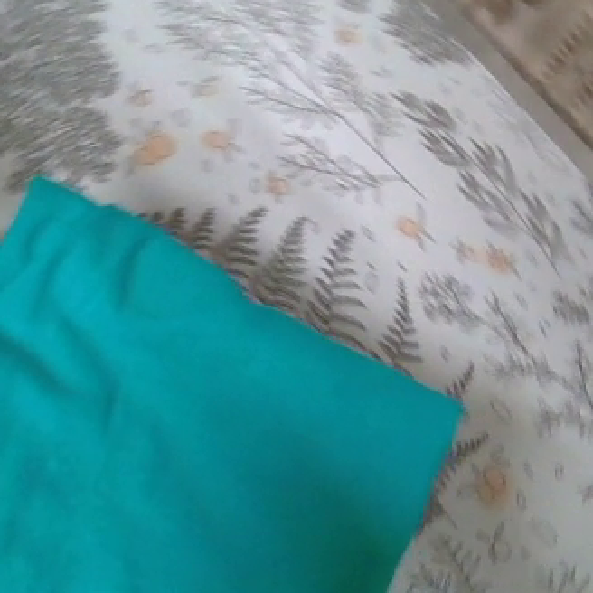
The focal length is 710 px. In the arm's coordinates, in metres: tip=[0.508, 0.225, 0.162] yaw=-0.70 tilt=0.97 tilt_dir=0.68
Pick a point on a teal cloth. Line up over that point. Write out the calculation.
Teal cloth: pixel (183, 481)
Spot straight below the gripper: (189, 585)
Offset right in the picture ≈ -0.004 m
Offset up in the picture ≈ 0.024 m
Picture right, in the arm's axes = (cos(yaw), sin(yaw)) = (cos(-0.70), sin(-0.70)) = (0.765, -0.644)
Picture up, in the arm's axes = (-sin(yaw), cos(yaw)) = (0.644, 0.765)
Move = offset right * picture right + offset up * picture up = -0.004 * (0.765, -0.644) + 0.024 * (0.644, 0.765) = (0.012, 0.021) m
New position = tip + move = (0.508, 0.225) + (0.012, 0.021) = (0.520, 0.246) m
Distance to move = sqrt(0.012^2 + 0.021^2) = 0.024 m
Lined up before the move (within 0.02 m)? 0.024 >= 0.02, so no
